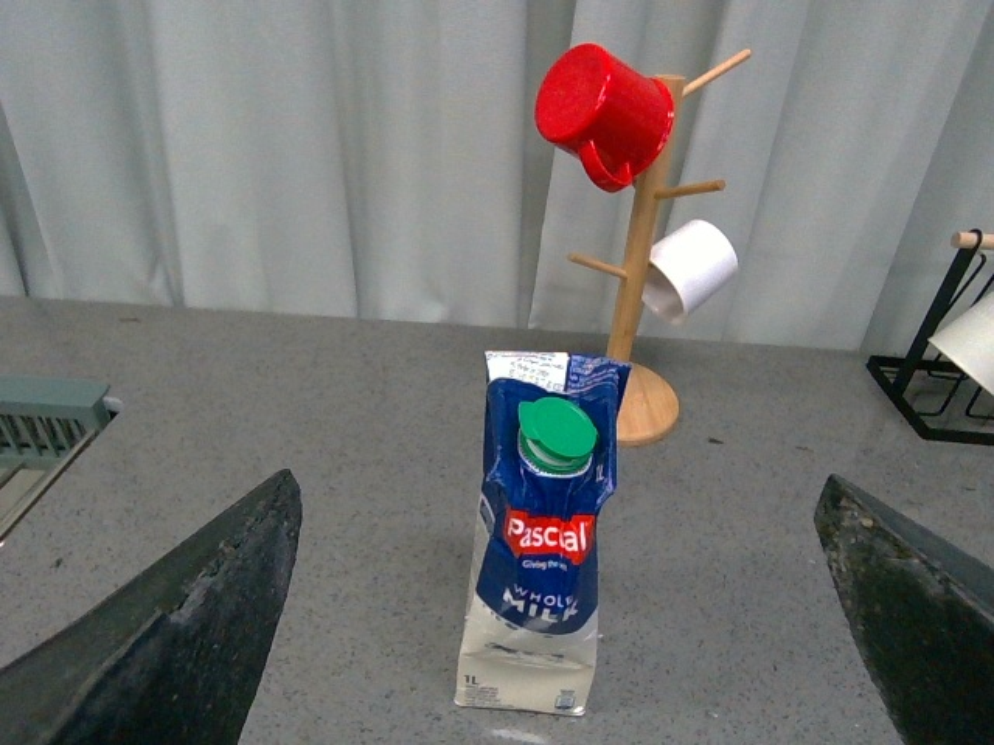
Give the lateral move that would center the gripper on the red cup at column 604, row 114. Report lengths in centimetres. Should be 5.9 centimetres to the right.
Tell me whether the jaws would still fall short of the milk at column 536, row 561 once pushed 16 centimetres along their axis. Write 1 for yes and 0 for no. 0
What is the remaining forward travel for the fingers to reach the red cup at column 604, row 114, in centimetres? 34.3 centimetres or so.
